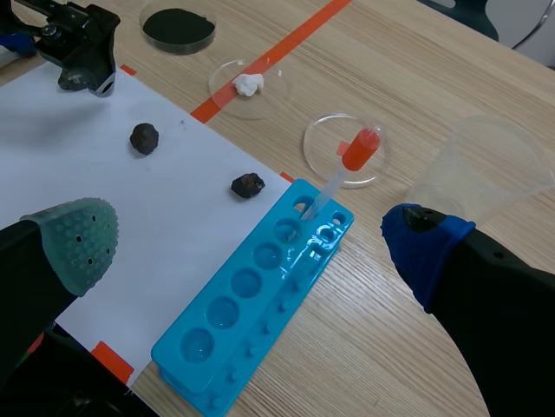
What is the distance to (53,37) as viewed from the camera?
260 millimetres

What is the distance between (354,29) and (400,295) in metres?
0.354

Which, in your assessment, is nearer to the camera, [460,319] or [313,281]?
[460,319]

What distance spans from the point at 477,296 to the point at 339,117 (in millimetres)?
324

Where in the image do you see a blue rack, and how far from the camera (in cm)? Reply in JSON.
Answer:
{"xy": [251, 295], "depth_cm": 21.1}

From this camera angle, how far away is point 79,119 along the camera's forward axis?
13.08 inches

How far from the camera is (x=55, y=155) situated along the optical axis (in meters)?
0.312

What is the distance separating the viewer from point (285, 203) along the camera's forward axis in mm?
239

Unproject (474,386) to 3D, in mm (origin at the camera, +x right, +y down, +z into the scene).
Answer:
(155, 145, 270)

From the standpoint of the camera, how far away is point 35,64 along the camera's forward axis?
35.6 cm

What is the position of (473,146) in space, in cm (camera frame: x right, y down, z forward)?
(16.3, -5.1, 28.8)

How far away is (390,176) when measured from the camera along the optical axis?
351mm

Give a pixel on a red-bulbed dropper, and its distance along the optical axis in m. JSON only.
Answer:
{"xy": [347, 164], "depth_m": 0.179}

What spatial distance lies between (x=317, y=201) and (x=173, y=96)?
0.227 m

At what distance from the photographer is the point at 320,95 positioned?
390mm

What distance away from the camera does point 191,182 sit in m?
0.318

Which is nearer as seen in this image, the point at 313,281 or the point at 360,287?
the point at 313,281

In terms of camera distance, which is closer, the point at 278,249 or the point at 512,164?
the point at 278,249

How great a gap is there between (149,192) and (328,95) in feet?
0.739
